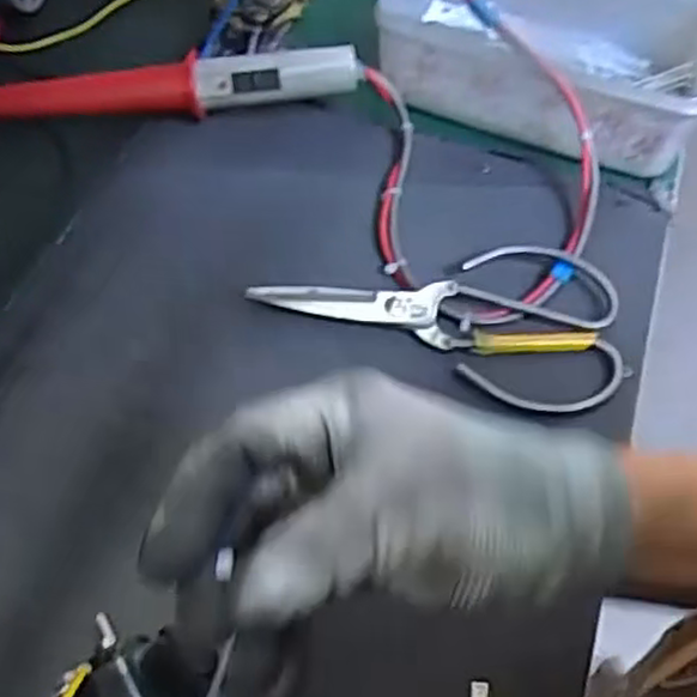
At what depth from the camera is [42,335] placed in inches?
17.94

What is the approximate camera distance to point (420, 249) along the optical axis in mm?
503

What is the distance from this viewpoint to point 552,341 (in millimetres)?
468

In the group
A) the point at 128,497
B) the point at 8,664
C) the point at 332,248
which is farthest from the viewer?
the point at 332,248

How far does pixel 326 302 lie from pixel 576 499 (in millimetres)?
224

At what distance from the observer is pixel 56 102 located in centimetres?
55.2

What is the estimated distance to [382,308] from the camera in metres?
0.47

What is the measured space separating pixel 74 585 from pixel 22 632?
1.18 inches

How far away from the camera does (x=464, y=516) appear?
25.4cm

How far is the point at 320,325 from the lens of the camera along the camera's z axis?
461 mm

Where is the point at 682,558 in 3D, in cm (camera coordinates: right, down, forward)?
(11.7, 7.4, 29.8)

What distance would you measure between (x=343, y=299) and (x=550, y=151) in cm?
19.5

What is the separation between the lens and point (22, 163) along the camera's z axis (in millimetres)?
530

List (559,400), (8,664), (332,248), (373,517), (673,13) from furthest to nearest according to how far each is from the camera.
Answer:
(673,13) → (332,248) → (559,400) → (8,664) → (373,517)

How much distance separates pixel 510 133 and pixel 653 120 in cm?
8.9

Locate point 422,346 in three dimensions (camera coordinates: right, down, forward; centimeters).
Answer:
(4.0, -0.1, 46.1)

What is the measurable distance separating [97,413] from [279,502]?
18.4cm

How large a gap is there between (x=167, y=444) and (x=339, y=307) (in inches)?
4.87

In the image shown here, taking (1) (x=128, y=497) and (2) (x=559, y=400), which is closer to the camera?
(1) (x=128, y=497)

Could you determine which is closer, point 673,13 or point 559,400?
point 559,400

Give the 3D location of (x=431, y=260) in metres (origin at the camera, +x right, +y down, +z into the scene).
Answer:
(0.050, -0.053, 0.502)

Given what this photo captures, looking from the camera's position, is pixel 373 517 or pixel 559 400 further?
pixel 559 400

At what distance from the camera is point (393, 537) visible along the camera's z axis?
251 millimetres
